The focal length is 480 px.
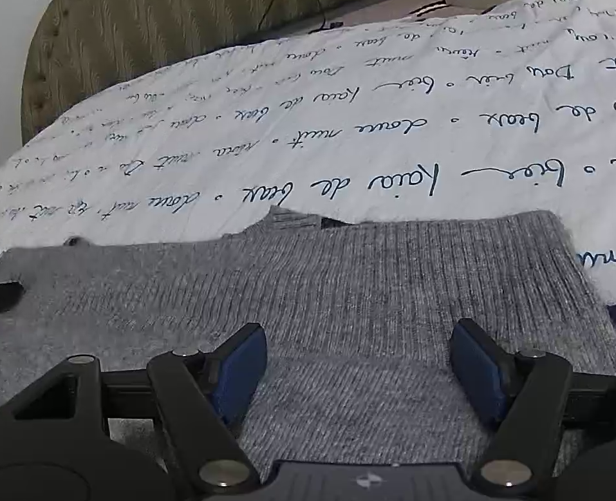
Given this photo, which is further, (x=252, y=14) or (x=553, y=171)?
(x=252, y=14)

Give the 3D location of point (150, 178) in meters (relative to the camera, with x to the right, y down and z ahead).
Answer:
(-0.124, -0.055, 0.360)

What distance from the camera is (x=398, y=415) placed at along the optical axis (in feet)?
0.39

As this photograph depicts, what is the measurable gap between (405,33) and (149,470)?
491 mm

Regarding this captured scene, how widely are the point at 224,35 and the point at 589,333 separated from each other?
3.301ft

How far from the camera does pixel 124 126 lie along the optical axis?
54.1cm

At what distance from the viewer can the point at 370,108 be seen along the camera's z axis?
0.33 m

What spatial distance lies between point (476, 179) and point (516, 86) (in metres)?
0.12

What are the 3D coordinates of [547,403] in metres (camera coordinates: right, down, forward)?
(0.040, 0.027, 0.073)

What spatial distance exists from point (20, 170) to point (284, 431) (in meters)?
0.61

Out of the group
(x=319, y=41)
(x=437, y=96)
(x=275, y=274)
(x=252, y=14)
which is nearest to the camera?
(x=275, y=274)

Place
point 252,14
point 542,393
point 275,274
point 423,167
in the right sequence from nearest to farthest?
1. point 542,393
2. point 275,274
3. point 423,167
4. point 252,14

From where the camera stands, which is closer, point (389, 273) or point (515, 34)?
point (389, 273)

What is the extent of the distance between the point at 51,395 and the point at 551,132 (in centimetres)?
25.2

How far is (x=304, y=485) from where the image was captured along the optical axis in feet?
0.19

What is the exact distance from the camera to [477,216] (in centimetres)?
19.6

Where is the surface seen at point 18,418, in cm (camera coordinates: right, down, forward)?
(-5.3, 3.0, 7.1)

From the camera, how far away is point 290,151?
31.0 centimetres

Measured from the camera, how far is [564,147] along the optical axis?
216mm

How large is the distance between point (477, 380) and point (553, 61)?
0.974 feet

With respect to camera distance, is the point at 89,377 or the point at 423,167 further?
the point at 423,167

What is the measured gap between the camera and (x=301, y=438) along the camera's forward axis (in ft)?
0.39

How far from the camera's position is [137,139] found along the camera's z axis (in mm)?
462
